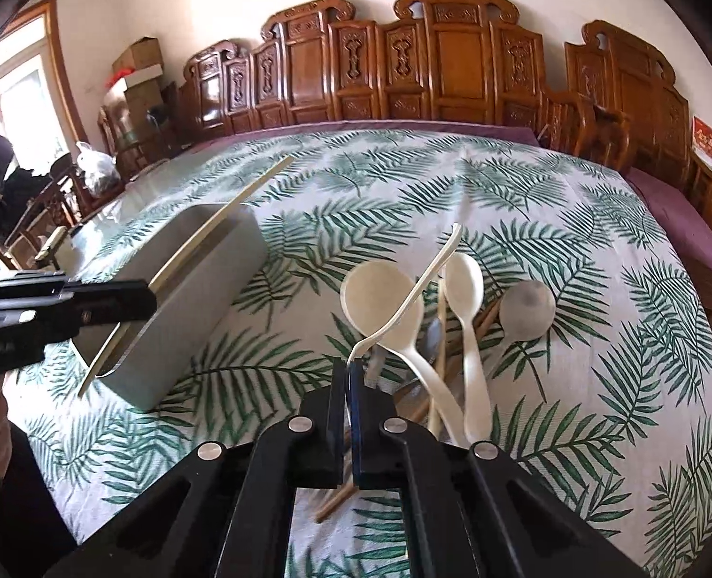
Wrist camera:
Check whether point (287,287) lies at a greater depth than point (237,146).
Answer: No.
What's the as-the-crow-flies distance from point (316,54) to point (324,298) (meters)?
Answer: 1.347 m.
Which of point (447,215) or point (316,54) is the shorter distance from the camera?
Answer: Point (447,215).
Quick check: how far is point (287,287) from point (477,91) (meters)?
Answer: 1.126 m.
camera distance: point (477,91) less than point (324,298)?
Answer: No.
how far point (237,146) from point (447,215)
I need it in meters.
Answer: 0.643 m.
